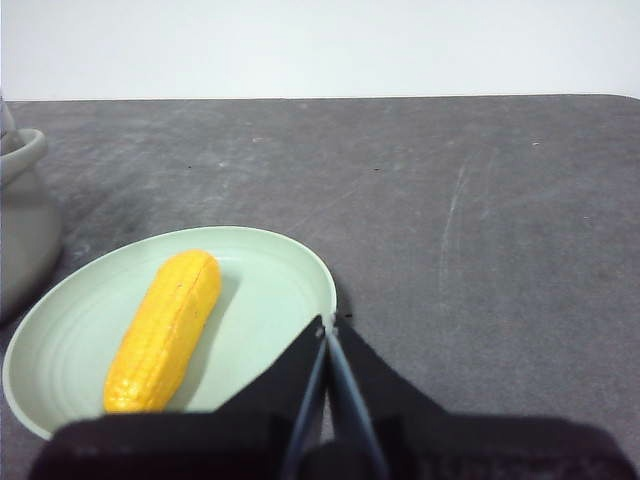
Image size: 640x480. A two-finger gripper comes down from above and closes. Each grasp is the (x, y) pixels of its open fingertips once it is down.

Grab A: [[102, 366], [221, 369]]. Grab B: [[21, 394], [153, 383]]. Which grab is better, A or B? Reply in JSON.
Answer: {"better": "A", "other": "finger_hits_object"}

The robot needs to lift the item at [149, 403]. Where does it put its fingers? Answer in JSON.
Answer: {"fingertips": [[111, 347], [232, 337]]}

